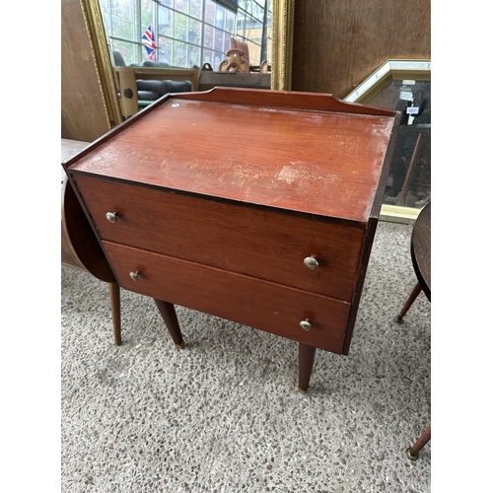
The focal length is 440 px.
the point at (387, 74) or the lower drawer at (233, 297) nearer camera: The lower drawer at (233, 297).
measured depth of the upper drawer at (228, 235): 105 centimeters.
camera-to-point at (314, 162) distance: 105 centimeters.
